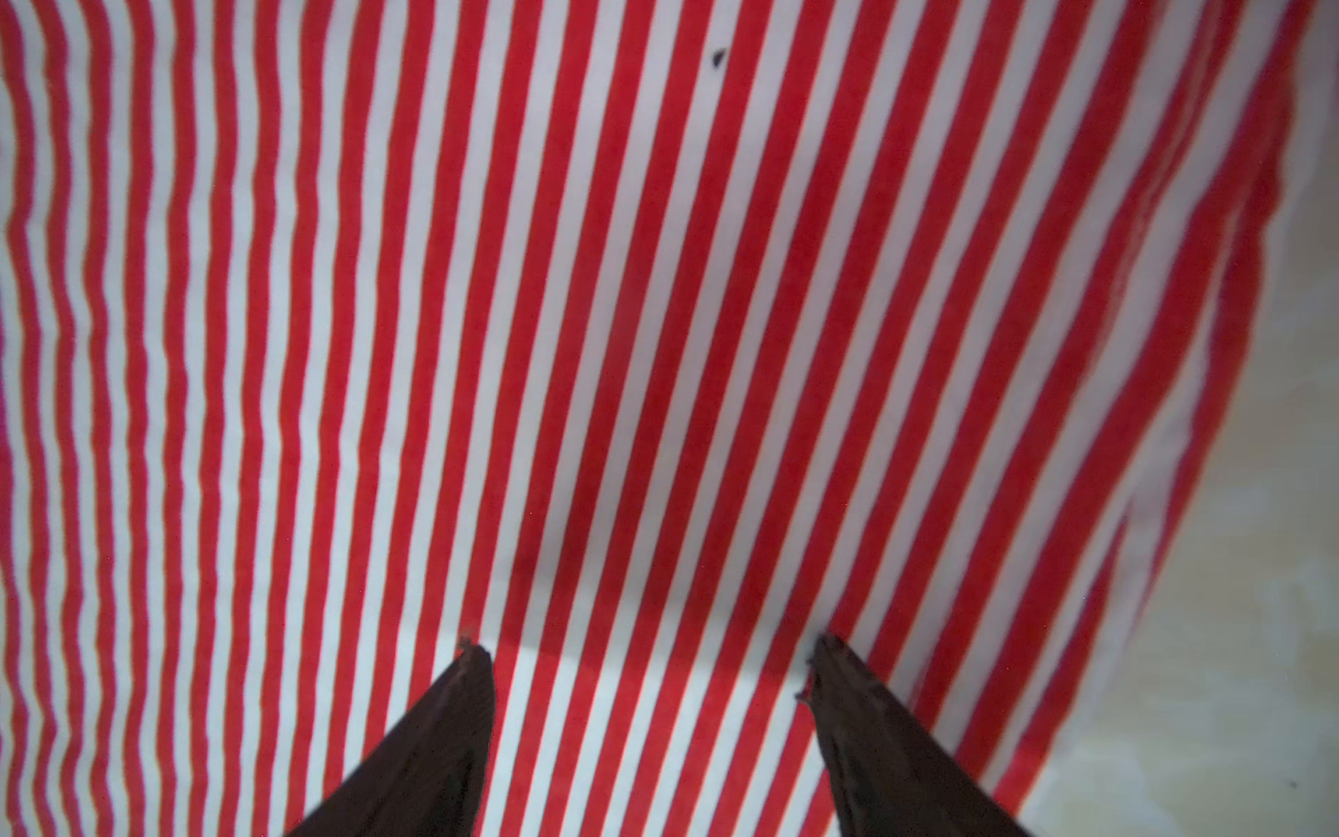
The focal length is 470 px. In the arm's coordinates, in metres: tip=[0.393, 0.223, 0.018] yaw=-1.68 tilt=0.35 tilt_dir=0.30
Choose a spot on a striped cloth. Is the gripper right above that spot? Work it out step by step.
Striped cloth: at (639, 338)
Where the gripper would land: (663, 648)
Offset right in the image ≈ -0.005 m
Offset up in the image ≈ 0.063 m
Image right, in the arm's axes = (cos(yaw), sin(yaw)) = (cos(-1.68), sin(-1.68)) = (-0.109, -0.994)
Image up, in the arm's axes = (-sin(yaw), cos(yaw)) = (0.994, -0.109)
Move = offset right · image right + offset up · image up = -0.005 · (-0.109, -0.994) + 0.063 · (0.994, -0.109) = (0.063, -0.002) m
Target = tip + move = (0.393, 0.223) + (0.063, -0.002) = (0.456, 0.221) m
Distance to move = √(0.063² + (-0.002)²) = 0.063 m
Lined up (within 0.02 m)? 0.063 ≥ 0.02, so no
